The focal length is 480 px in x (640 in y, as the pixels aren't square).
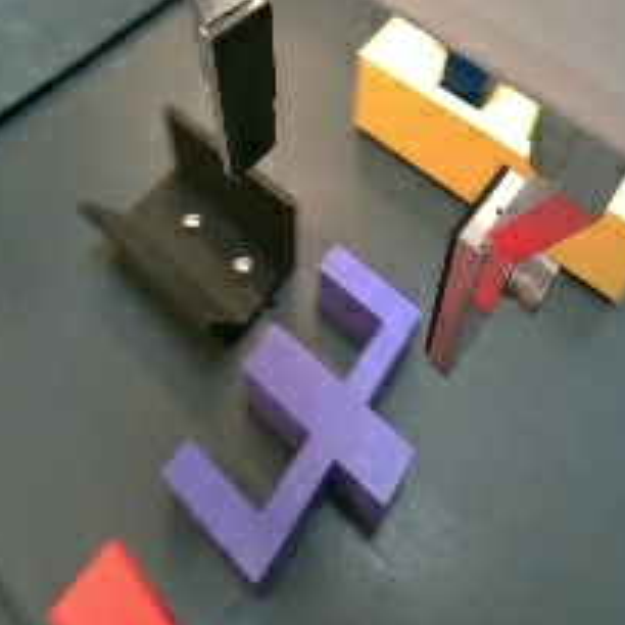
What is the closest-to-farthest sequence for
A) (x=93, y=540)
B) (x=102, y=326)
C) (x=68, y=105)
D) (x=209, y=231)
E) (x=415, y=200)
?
(x=93, y=540) → (x=102, y=326) → (x=209, y=231) → (x=415, y=200) → (x=68, y=105)

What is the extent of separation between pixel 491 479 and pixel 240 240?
20.8cm

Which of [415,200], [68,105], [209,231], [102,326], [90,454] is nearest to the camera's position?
[90,454]

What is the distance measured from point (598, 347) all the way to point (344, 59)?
0.295 meters

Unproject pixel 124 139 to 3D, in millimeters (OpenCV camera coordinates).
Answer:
(-158, -109, 405)

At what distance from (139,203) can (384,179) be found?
7.61 inches

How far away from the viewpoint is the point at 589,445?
0.295m

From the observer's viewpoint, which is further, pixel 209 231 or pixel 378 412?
pixel 209 231

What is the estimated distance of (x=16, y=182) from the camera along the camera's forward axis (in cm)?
37.8

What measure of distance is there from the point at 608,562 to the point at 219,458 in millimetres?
227

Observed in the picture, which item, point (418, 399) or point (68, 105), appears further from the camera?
point (68, 105)

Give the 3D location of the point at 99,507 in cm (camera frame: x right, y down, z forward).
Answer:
(-12.1, 8.3, 26.8)

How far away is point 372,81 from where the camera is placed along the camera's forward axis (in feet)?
1.256

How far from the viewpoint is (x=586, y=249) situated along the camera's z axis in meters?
0.334

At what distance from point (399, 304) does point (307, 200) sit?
0.117 m

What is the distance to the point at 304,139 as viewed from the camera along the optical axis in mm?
412

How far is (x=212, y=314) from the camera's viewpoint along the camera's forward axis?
29.4cm

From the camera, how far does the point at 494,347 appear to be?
12.81 inches

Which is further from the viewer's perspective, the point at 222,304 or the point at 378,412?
the point at 222,304

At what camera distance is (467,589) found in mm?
255

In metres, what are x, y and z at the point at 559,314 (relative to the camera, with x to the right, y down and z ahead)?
(0.176, 0.001, 0.339)

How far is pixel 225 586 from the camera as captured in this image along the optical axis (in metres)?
0.252

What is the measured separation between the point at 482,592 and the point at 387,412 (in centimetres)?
9.3
